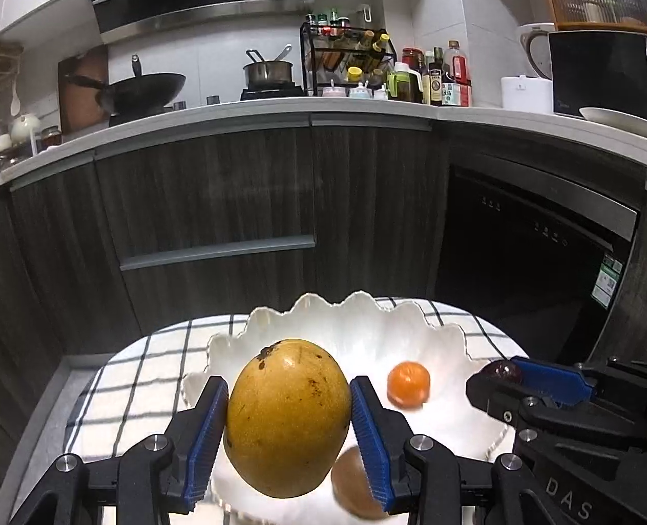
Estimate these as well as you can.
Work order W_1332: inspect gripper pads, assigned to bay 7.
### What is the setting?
It is a kitchen with dark wood-grain cabinets and a round table in front.

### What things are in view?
In view are a yellow mango, a small orange fruit, a scalloped white bowl, a checked tablecloth, pans, bottles and black grippers with blue pads.

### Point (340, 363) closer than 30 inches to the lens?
yes

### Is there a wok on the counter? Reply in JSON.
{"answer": "yes"}

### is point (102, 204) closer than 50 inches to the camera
yes

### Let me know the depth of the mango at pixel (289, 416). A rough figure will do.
about 4 inches

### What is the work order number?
W_1332

